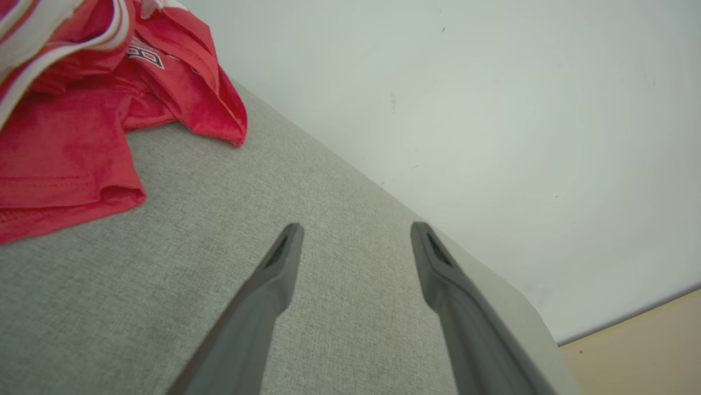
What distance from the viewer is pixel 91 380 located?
9.8 cm

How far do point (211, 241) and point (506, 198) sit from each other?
758mm

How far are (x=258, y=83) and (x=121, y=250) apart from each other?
0.50 meters

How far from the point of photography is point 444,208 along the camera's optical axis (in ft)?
2.46

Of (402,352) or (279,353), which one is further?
(402,352)

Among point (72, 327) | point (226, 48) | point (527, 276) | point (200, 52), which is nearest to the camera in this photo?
point (72, 327)

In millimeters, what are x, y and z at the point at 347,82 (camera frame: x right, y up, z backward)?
(-4, 222, -557)

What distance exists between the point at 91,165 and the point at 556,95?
746 millimetres

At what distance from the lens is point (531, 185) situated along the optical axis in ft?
2.29

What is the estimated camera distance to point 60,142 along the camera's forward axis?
124 mm

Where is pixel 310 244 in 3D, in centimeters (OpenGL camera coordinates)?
(-3.0, -4.3, -21.1)

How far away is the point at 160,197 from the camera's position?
157 mm

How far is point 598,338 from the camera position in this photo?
3.628 ft

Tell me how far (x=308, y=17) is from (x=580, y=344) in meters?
1.63

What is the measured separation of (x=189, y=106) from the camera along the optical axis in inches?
7.55

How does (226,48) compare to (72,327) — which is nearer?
(72,327)

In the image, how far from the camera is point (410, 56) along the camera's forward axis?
52.6cm

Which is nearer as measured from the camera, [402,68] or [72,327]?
[72,327]

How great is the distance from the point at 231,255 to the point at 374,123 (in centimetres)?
49.9

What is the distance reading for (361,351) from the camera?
0.18 meters

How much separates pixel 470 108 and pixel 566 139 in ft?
0.85

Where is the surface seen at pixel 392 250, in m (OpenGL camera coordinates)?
(0.047, -0.065, -0.287)

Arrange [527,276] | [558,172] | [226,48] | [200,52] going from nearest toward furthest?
[200,52]
[226,48]
[558,172]
[527,276]
